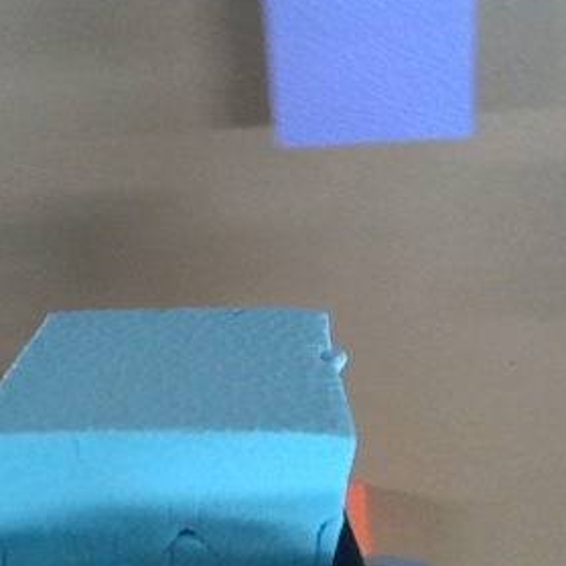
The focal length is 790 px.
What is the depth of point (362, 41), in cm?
22.0
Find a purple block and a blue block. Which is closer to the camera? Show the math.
Purple block: at (370, 39), depth ≈ 22.0 cm
Blue block: at (165, 524), depth ≈ 11.3 cm
Depths: 11.3 < 22.0
Closer to the camera: blue block
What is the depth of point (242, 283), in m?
0.322
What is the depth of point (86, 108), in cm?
30.1
